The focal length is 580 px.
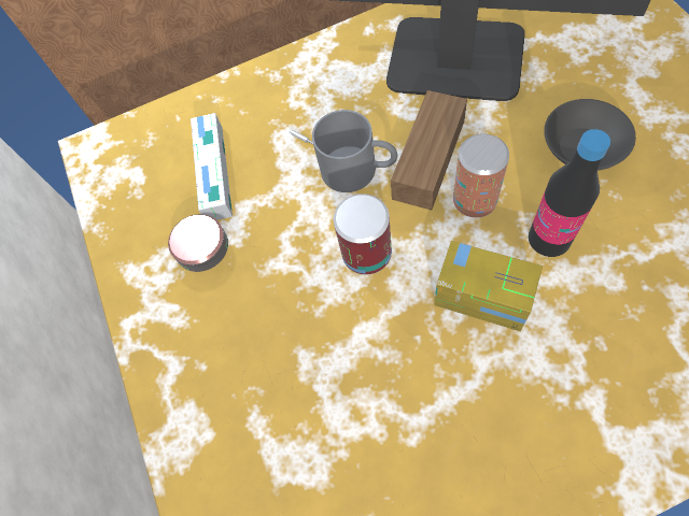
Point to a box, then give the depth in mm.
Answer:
[211,167], 901 mm

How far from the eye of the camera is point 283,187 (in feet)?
3.011

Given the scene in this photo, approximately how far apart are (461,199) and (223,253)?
0.360 m

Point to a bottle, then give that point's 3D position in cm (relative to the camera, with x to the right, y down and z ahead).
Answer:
(568, 197), at (26.7, -7.2, 68.8)

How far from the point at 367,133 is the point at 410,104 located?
13.6 centimetres

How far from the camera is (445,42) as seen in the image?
3.034 feet

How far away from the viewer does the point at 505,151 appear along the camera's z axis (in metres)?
0.759

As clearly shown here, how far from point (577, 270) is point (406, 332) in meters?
0.255

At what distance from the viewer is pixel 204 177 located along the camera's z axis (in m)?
0.894

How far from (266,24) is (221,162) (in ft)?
2.013

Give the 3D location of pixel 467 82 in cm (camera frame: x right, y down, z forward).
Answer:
(20.4, -29.2, 95.7)

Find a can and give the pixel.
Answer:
(479, 174)

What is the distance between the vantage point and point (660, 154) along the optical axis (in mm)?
872

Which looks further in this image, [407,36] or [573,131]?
[407,36]

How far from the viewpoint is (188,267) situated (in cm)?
85.1

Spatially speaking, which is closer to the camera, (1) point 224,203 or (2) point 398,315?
(2) point 398,315

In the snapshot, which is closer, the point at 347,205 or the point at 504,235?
the point at 347,205

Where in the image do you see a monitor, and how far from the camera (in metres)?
(490, 51), 0.980 metres

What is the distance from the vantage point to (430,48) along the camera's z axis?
0.996 meters

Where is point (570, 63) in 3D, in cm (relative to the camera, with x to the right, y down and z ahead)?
(37.5, -32.4, 96.3)

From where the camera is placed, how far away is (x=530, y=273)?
730 millimetres
